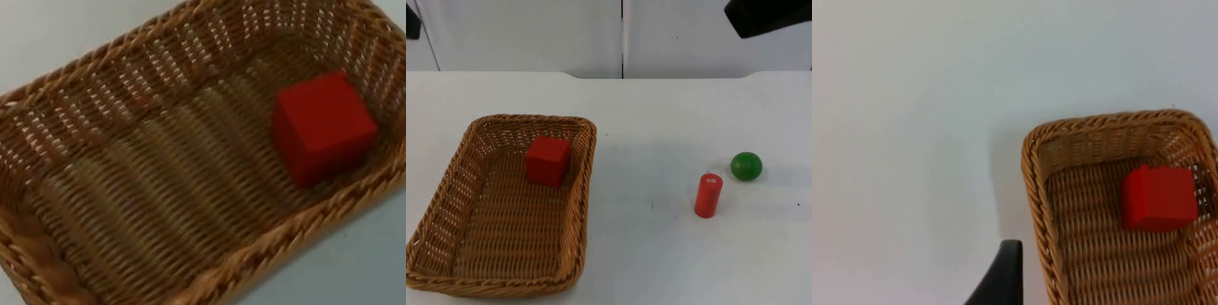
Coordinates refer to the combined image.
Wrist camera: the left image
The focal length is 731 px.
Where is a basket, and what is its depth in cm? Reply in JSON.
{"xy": [6, 241], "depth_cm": 42.1}
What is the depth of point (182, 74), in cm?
52.3
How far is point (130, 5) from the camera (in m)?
0.581
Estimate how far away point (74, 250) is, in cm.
47.4
